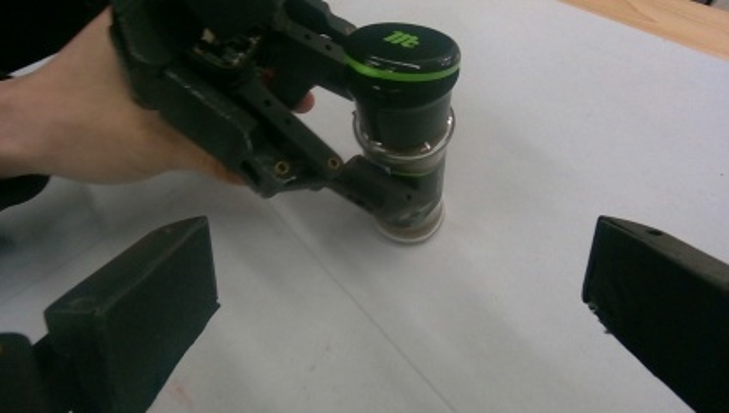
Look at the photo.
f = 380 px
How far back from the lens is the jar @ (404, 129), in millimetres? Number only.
135
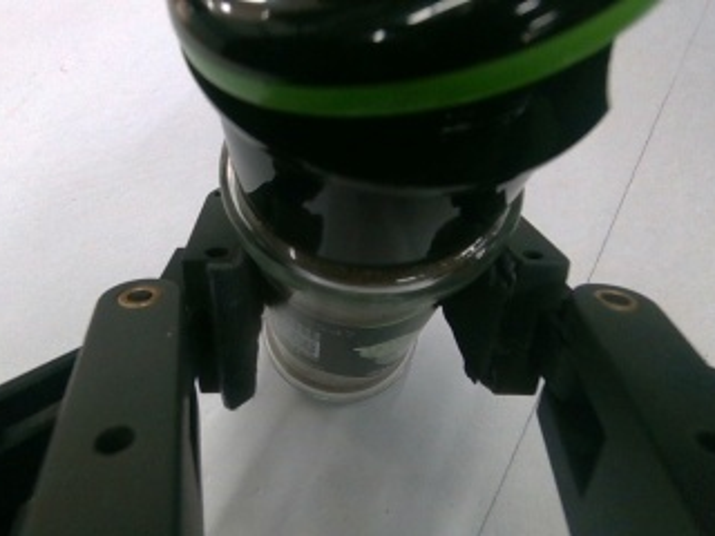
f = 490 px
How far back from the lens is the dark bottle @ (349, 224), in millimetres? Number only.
46
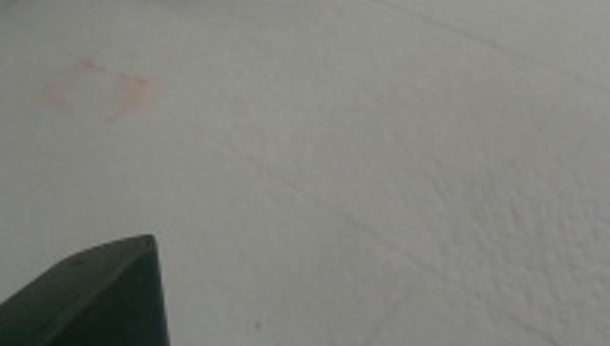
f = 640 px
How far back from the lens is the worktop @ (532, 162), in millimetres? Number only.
208
